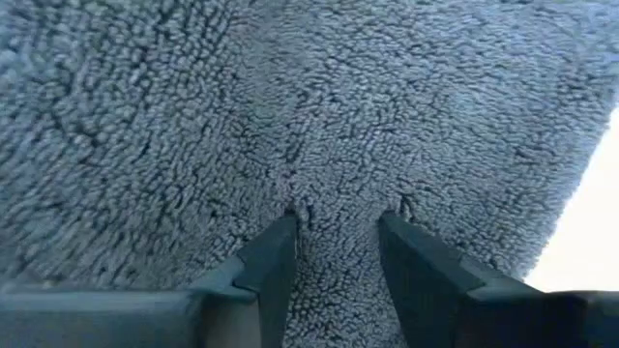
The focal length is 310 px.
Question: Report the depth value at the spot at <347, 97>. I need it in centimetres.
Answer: I'd estimate 10 centimetres.

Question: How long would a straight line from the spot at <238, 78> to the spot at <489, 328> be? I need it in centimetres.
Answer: Looks like 9 centimetres.

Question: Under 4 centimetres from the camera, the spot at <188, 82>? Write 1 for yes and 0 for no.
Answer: 0

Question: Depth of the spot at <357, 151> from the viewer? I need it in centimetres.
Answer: The camera is 11 centimetres from the spot at <357, 151>.

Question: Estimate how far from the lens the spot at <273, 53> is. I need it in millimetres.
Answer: Roughly 100 millimetres.

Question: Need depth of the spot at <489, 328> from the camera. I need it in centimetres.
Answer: It's 5 centimetres away.

